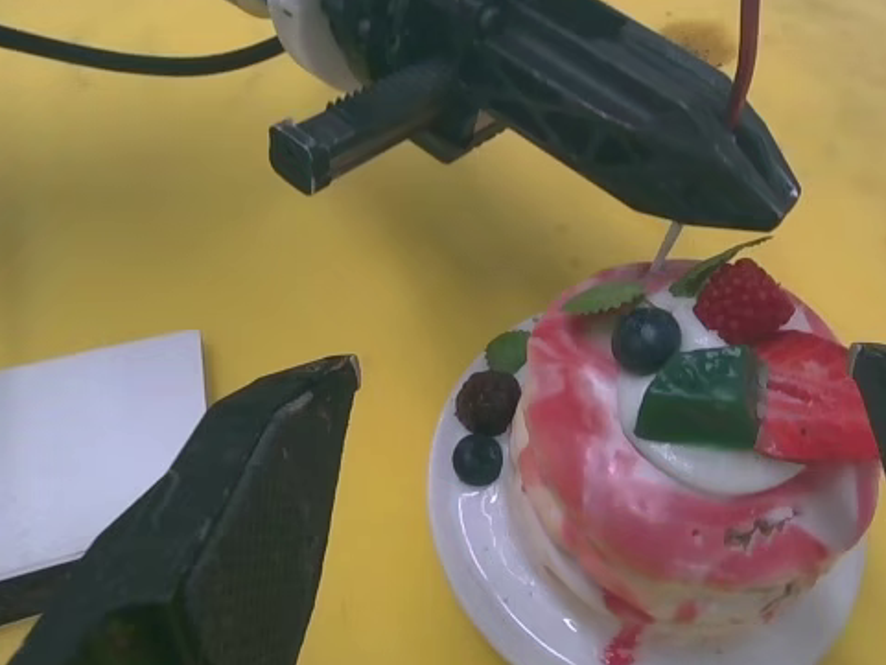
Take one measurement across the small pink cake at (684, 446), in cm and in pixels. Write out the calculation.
True size ≈ 8.3 cm
Endpoints: (629, 268), (740, 629)
Apparent size = √((740 - 629)² + (629 - 268)²) = 378 px
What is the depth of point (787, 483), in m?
0.142
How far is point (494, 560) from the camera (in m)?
0.183
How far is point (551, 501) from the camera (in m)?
0.158
